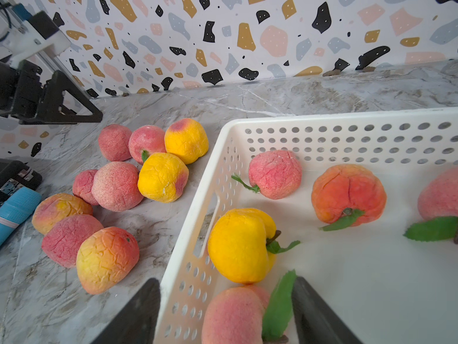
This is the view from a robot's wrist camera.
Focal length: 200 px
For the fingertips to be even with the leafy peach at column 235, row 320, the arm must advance 2.3 centimeters.
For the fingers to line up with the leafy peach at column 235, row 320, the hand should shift 0.6 centimeters right.
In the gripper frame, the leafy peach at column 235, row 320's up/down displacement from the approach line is 6.7 centimeters down.
